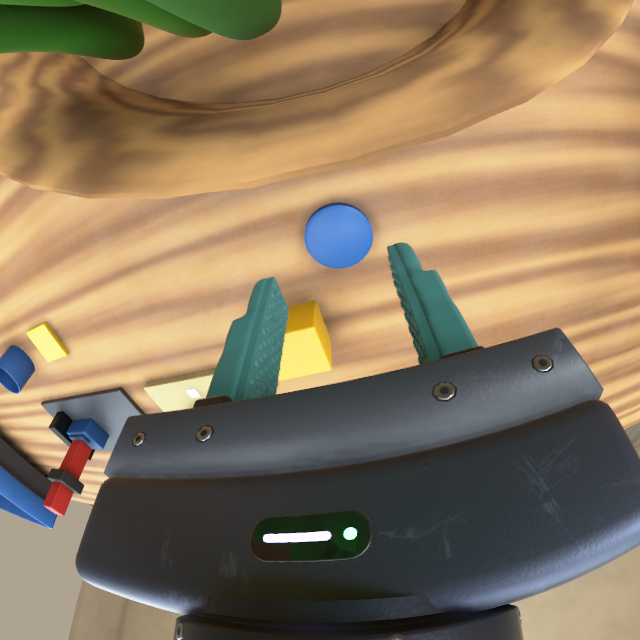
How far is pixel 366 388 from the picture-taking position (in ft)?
0.21

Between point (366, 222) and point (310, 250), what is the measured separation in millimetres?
48

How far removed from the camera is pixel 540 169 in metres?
0.21

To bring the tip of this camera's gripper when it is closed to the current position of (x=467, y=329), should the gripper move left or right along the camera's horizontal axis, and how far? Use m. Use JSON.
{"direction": "right", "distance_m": 0.034}

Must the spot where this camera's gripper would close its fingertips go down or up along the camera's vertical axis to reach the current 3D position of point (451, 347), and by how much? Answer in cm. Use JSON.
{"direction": "down", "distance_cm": 2.6}

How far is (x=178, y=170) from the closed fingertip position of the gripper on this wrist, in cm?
8.3

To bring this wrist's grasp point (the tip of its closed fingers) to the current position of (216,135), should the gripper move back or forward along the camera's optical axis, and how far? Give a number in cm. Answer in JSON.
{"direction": "back", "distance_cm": 3.1}

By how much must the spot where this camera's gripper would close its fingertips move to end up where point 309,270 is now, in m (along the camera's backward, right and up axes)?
(-0.120, -0.016, 0.022)

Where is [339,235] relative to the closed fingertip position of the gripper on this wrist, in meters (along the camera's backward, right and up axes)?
(-0.091, 0.008, 0.044)

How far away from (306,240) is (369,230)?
4.8 cm

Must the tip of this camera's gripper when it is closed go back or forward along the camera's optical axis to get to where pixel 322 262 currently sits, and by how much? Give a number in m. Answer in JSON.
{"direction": "forward", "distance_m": 0.105}

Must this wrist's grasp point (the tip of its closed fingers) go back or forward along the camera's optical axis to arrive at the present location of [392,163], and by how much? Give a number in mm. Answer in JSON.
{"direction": "forward", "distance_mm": 66}

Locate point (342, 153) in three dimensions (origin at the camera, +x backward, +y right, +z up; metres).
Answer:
(-0.099, 0.007, 0.054)

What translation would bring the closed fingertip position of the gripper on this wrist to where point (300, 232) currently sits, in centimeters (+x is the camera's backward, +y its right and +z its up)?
(-10.0, -2.2, 4.9)

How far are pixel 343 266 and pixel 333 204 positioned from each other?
0.05 m

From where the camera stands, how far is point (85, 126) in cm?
11.8

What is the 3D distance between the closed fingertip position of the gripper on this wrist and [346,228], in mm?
101

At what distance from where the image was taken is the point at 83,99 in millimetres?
129

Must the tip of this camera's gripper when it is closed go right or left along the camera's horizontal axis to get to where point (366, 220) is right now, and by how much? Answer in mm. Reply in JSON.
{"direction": "right", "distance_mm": 27}

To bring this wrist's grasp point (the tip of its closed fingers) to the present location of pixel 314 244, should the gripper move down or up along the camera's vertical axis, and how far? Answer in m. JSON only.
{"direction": "up", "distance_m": 0.038}
